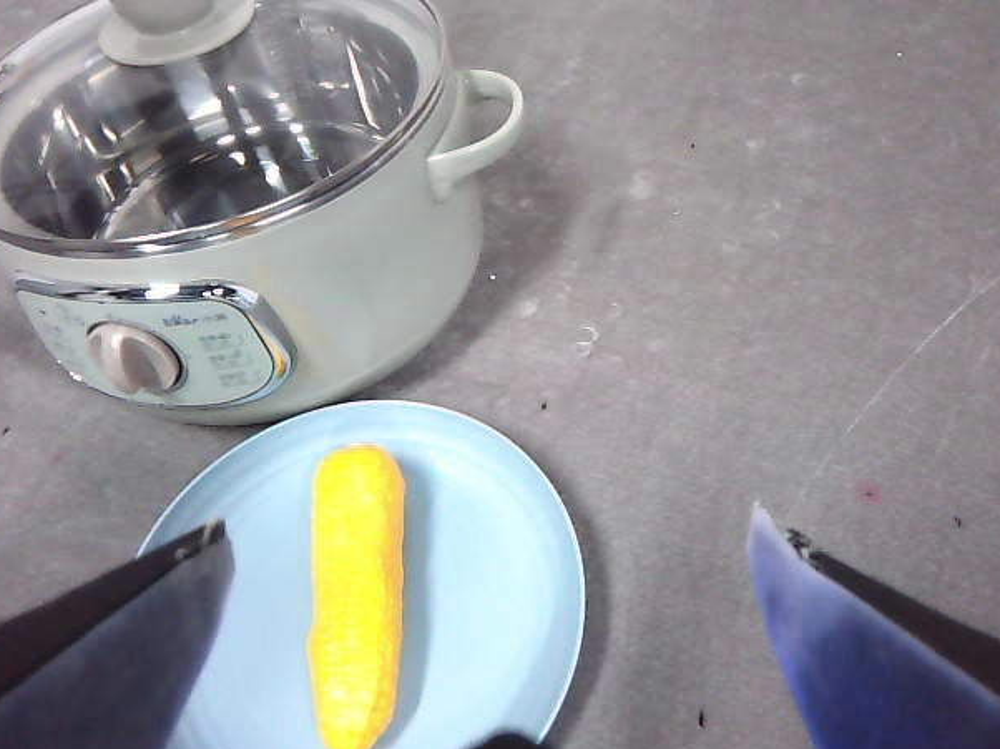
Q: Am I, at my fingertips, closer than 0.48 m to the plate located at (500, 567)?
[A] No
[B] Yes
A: [B]
